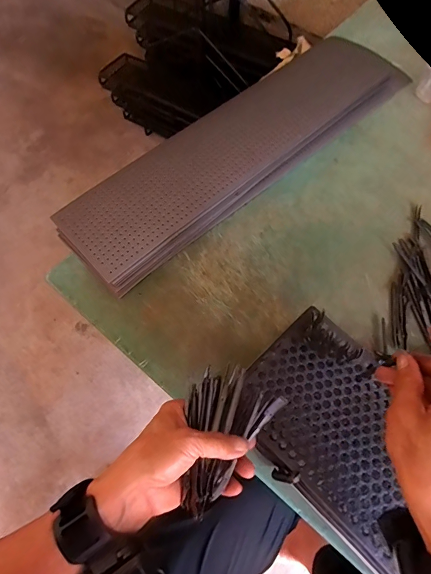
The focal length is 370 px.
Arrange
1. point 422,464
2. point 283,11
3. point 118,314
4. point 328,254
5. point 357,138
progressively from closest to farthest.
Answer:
1. point 422,464
2. point 118,314
3. point 328,254
4. point 357,138
5. point 283,11

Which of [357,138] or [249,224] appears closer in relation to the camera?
[249,224]

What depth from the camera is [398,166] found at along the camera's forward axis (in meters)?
0.61

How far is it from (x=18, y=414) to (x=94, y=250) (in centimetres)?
70.6

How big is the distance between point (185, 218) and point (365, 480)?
0.37 m

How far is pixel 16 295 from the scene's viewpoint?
110.3cm

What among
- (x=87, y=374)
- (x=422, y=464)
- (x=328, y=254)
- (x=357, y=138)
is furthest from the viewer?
(x=87, y=374)

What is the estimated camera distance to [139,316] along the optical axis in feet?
1.60

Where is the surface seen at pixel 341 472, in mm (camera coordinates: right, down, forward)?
(117, 173, 344)

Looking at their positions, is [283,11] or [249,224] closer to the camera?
[249,224]

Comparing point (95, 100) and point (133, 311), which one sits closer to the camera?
point (133, 311)

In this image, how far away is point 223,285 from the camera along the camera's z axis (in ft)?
1.68

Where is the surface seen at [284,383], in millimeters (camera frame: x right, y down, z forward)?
(71, 98, 377)

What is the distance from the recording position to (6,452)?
95.3 centimetres

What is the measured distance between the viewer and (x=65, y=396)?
1002 millimetres

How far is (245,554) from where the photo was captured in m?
0.44

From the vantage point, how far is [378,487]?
1.106 ft

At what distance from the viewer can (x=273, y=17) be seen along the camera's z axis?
1171mm

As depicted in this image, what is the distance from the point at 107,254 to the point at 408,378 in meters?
0.38

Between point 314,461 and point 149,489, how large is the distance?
0.519 feet

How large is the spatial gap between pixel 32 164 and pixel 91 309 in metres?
1.14

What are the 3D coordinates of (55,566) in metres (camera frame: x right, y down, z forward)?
(-0.115, 0.201, 0.265)

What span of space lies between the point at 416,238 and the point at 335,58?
0.36 m
